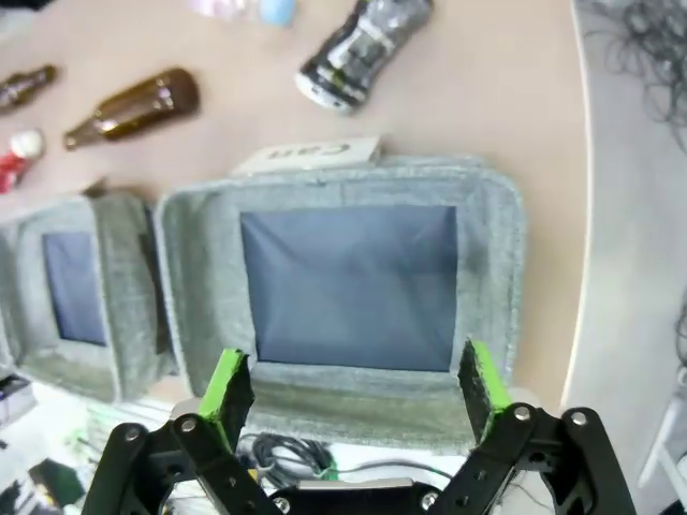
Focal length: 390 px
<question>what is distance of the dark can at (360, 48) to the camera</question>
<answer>approximately 27.4 cm</answer>
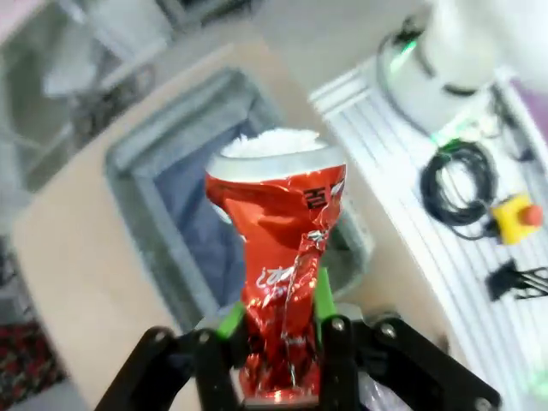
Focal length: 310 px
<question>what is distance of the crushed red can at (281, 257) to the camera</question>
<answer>approximately 11.4 cm</answer>
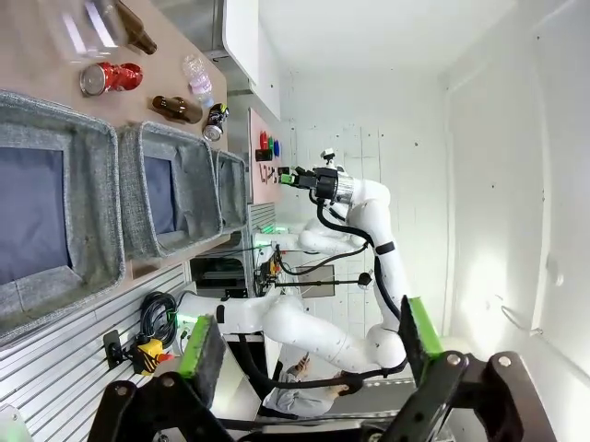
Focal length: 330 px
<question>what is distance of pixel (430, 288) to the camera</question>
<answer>approximately 329.5 cm</answer>
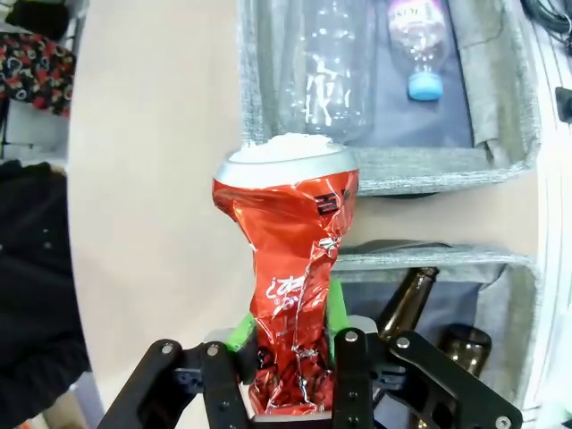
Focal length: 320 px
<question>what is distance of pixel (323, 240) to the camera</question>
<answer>approximately 11.1 cm</answer>
